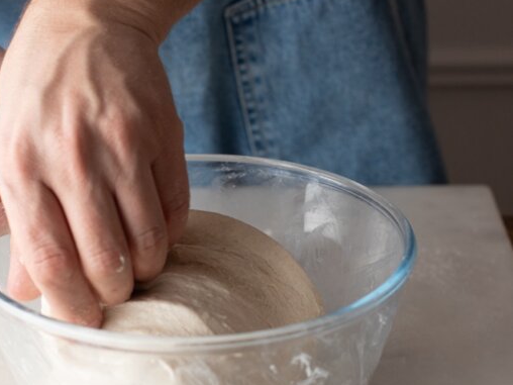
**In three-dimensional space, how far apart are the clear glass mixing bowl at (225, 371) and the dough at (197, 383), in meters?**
0.016 m

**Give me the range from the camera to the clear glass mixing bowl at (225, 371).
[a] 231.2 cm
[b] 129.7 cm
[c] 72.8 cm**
c

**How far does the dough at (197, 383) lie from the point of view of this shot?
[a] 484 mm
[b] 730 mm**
b

